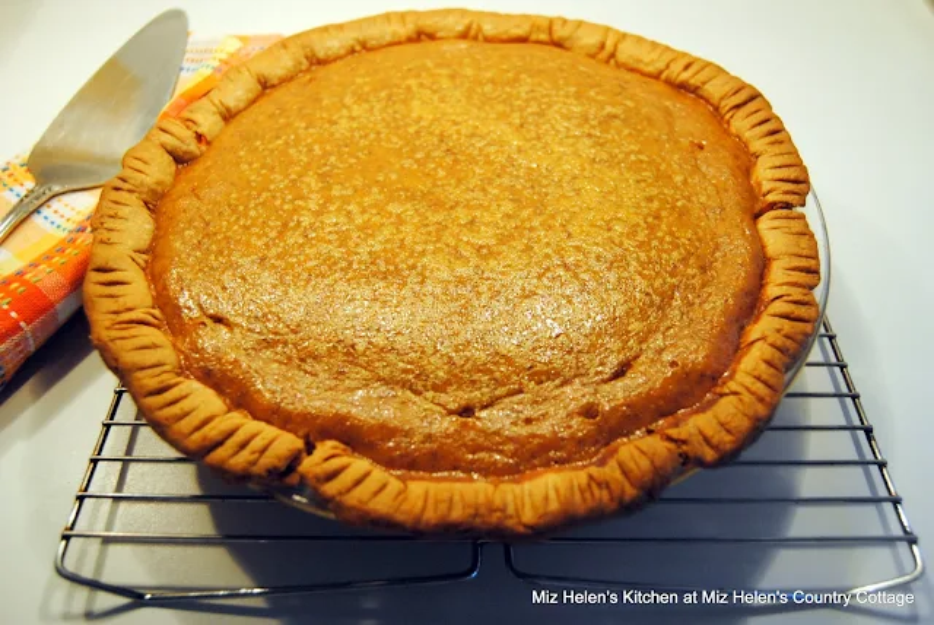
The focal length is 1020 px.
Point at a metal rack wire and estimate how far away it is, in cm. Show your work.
Location: (552, 560)
Edge pixels: (62, 536), (896, 501)
Apparent size = √((896 − 62)² + (536 − 501)²) = 835 px
True size ≈ 30.3 cm
Depth = focal length × true size / apparent size = 1020 × 30.3 / 835 = 37.0 cm
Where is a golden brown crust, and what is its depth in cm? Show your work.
Location: (441, 495)
Edge pixels: (91, 308), (815, 285)
Apparent size = √((815 − 91)² + (308 − 285)²) = 724 px
True size ≈ 24.3 cm
Depth = focal length × true size / apparent size = 1020 × 24.3 / 724 = 34.2 cm
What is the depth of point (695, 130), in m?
0.409
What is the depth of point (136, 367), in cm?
33.9
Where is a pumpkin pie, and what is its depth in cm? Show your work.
Location: (458, 267)
Edge pixels: (85, 285), (815, 262)
Apparent size = √((815 − 85)² + (285 − 262)²) = 730 px
True size ≈ 25.8 cm
Depth = focal length × true size / apparent size = 1020 × 25.8 / 730 = 36.0 cm
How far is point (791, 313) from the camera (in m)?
0.353
